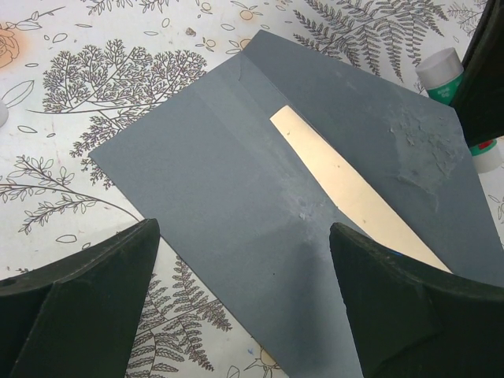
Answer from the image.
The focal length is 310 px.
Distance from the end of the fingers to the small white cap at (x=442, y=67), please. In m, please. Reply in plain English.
Distance from the fingertips to the small white cap at (x=442, y=67): 0.132 m.

